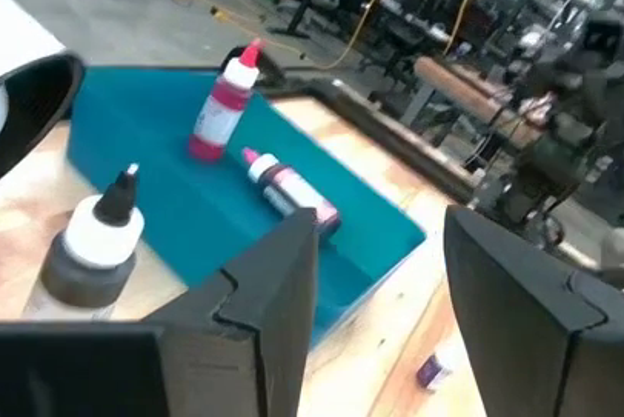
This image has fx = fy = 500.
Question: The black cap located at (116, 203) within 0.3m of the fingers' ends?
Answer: yes

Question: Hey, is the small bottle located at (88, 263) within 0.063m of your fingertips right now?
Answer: no

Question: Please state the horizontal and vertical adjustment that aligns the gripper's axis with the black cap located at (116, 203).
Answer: 0.097m to the left, 0.031m down

